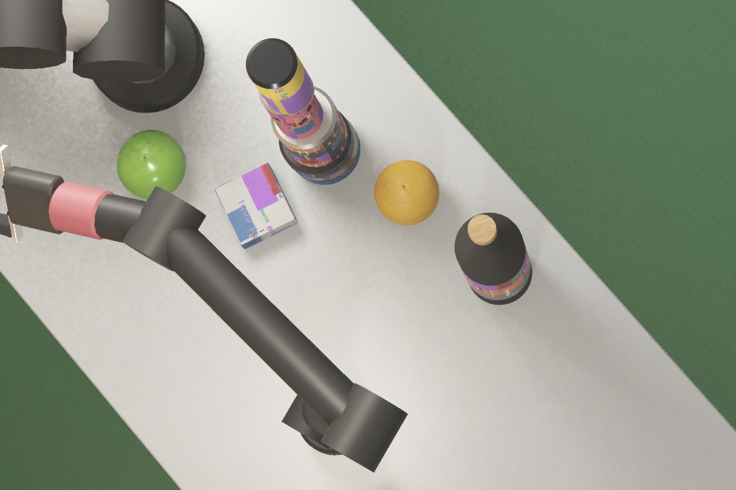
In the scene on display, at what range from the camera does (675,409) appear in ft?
9.41

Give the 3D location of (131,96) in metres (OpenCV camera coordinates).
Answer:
(-0.281, -0.176, 2.968)

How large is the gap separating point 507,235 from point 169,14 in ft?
1.79

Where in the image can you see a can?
(280, 76)

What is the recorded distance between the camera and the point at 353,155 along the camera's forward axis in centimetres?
292.7

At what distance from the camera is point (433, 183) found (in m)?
2.89

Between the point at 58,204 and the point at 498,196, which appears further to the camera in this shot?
the point at 498,196

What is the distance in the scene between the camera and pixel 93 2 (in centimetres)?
278.7

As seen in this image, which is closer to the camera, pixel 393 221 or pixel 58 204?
pixel 58 204

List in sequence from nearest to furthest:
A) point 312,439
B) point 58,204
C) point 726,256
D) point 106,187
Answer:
point 58,204 → point 312,439 → point 106,187 → point 726,256

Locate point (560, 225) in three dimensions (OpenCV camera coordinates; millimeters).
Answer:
(293, -30, 3808)

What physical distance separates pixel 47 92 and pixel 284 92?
559mm

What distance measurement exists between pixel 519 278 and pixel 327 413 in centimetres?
42.4

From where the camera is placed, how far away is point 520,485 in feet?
9.43

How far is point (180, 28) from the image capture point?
2.98 metres

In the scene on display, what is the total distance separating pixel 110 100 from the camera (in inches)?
118.10

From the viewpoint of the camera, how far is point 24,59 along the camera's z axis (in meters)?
2.78

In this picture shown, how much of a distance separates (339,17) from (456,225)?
29.0 cm
